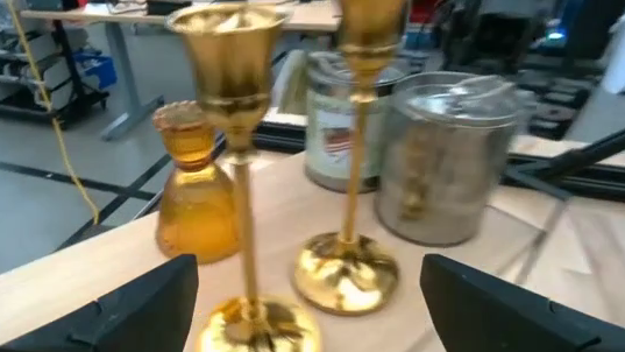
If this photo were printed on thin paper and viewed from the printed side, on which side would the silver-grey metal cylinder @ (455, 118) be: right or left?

right

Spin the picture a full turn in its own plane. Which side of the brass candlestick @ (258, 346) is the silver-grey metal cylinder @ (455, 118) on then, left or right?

right

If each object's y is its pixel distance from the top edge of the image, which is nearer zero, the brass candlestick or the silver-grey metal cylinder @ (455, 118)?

the silver-grey metal cylinder

